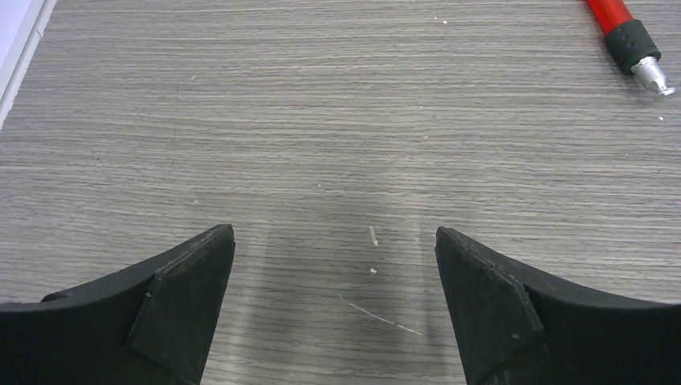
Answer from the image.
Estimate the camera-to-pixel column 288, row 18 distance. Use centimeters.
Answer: 23.5 cm
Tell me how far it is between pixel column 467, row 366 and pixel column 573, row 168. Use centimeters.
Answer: 12.6 cm
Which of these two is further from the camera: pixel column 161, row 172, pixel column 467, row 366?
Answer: Pixel column 161, row 172
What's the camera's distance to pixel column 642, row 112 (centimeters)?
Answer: 18.8 cm
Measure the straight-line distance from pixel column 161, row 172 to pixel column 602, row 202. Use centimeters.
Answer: 24.2 cm
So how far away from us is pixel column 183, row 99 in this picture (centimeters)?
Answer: 22.1 cm
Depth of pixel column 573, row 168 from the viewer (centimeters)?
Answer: 18.2 cm
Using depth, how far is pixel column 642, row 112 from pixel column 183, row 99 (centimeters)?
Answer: 26.9 cm
